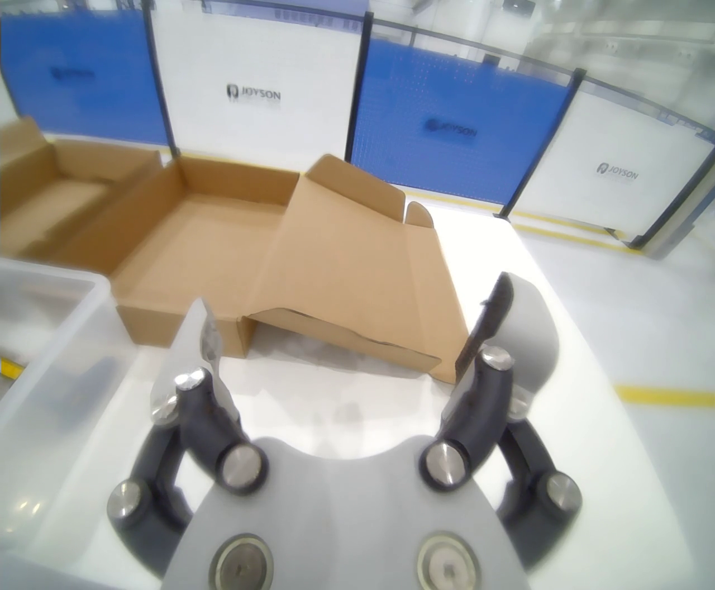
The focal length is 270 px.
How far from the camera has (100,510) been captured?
183 millimetres

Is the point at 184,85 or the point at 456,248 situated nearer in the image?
the point at 456,248

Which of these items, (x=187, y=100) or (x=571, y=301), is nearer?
(x=571, y=301)

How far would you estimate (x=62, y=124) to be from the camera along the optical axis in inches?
85.79

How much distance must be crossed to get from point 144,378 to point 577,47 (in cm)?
285.8

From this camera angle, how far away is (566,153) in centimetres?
216.1

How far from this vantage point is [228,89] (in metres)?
1.966

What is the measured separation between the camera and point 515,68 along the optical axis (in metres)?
1.766

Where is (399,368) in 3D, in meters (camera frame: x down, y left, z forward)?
(0.095, -0.057, 0.302)

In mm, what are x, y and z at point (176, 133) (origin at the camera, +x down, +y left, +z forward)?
(-1278, 1462, 2225)

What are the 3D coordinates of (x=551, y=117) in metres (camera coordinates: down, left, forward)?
(-1.296, -1.578, 1.960)

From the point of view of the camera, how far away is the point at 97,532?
0.570ft

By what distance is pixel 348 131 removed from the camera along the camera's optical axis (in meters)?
2.103

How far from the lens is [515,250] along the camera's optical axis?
1.697ft

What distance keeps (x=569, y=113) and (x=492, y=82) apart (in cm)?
71.5

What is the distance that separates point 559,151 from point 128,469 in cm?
304.3

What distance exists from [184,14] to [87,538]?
2656 mm

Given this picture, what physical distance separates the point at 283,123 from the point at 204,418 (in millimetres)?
2476

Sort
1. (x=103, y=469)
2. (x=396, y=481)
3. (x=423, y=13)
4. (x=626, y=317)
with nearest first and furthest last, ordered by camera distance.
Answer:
(x=396, y=481) < (x=103, y=469) < (x=423, y=13) < (x=626, y=317)

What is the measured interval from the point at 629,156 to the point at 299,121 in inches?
112.05

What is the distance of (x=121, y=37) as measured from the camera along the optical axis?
1743mm

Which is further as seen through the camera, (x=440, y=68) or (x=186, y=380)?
(x=440, y=68)

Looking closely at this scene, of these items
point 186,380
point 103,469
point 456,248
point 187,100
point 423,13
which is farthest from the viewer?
point 187,100
